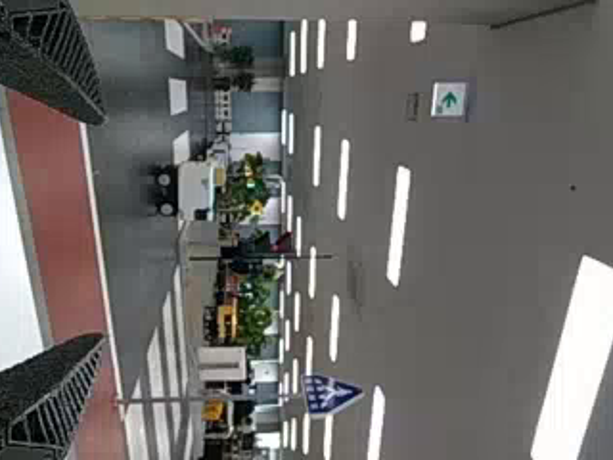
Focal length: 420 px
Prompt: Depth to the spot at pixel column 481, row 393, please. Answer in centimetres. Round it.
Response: 299 centimetres.

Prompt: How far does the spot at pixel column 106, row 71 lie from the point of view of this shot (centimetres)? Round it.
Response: 321 centimetres.

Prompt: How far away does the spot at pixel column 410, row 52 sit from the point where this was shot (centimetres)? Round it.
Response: 410 centimetres.

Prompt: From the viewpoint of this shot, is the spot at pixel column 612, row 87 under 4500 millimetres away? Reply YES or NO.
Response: YES.

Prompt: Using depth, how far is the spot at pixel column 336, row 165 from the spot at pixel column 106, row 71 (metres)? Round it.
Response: 4.63 metres.

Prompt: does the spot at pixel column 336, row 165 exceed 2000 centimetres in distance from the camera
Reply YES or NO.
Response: NO.

